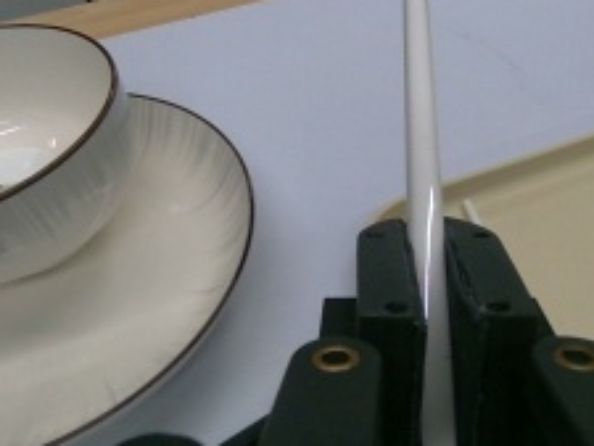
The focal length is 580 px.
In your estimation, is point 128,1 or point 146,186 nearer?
point 146,186

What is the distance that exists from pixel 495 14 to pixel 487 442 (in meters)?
0.34

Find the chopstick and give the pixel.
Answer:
(415, 77)

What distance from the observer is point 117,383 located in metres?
0.21

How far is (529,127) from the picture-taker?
28.3cm

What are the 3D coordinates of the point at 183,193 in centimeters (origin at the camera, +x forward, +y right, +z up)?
(27.1, -5.1, 1.3)

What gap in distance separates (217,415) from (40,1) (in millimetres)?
1330

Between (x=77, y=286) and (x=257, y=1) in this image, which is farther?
(x=257, y=1)

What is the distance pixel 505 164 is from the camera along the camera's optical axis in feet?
0.82

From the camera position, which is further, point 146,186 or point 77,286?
point 146,186

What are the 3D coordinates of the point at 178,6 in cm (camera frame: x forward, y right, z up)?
(42.2, -8.3, 15.4)

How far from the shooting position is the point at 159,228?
0.859ft

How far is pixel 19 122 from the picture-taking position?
0.878 ft

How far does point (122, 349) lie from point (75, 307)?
3.1 centimetres

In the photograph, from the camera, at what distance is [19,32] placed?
25.5 centimetres

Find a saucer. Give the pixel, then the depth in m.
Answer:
(135,315), 0.235 m

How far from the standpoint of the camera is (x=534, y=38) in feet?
1.09

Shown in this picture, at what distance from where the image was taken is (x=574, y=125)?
0.917 feet
